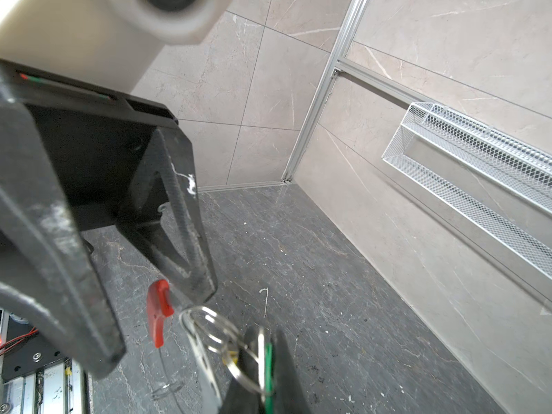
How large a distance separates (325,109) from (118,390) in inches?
35.17

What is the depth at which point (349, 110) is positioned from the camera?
78.9 cm

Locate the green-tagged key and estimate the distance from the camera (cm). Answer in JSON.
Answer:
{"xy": [269, 362], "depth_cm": 7.0}

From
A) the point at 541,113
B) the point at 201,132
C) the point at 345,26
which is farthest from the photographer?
the point at 345,26

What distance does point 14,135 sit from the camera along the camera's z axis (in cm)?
6.3

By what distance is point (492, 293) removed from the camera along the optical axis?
551 millimetres

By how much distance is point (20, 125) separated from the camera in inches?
2.56

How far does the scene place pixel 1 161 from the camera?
0.059 m

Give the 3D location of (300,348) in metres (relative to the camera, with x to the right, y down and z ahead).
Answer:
(0.047, 0.264, 0.464)

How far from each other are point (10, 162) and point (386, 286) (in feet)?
2.556

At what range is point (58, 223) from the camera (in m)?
0.065

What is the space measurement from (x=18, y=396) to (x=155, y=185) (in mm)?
403

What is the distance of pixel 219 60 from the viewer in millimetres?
601

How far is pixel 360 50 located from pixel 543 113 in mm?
470

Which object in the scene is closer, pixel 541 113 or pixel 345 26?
pixel 541 113

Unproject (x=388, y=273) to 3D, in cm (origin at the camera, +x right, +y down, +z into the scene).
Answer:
(34.2, 19.0, 72.1)

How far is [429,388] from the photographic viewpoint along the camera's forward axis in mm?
505

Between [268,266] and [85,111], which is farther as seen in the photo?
[268,266]
